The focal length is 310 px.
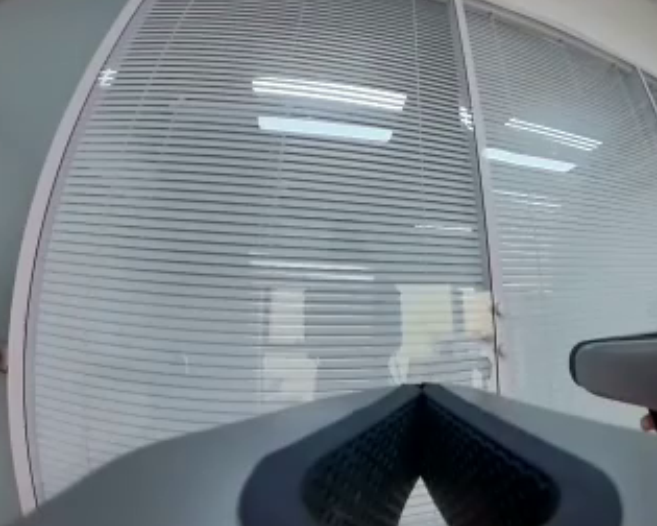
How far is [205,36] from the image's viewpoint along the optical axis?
79.7 cm

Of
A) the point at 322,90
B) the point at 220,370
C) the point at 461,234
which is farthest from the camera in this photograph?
the point at 322,90

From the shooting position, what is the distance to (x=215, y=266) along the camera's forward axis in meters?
0.674

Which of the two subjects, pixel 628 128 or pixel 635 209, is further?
pixel 628 128

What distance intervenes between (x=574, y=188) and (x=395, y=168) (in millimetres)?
574

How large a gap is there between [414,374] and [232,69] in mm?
880

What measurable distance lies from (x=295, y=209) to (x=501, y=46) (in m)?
0.931

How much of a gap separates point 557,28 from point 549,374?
1372 mm

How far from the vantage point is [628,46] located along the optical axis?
3.069 feet

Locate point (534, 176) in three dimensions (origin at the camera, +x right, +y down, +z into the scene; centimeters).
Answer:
(57.6, -24.7, 73.9)

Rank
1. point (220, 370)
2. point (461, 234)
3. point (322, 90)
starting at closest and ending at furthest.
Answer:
point (220, 370), point (461, 234), point (322, 90)

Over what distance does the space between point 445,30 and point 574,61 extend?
1.979 feet

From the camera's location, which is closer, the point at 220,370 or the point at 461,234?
the point at 220,370

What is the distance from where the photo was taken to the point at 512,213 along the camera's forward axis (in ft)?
2.332

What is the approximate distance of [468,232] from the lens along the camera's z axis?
0.700 metres

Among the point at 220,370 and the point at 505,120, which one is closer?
the point at 220,370

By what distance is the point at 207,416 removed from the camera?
0.615 metres

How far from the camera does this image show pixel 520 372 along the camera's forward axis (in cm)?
63.0

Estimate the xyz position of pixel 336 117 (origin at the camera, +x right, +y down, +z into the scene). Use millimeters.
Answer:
(9, -364, 754)

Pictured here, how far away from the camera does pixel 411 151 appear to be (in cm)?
74.2

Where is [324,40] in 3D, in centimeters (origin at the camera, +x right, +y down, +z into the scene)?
(-4.4, -64.2, 80.8)

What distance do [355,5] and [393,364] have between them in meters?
1.078

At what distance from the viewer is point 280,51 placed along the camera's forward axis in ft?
2.603
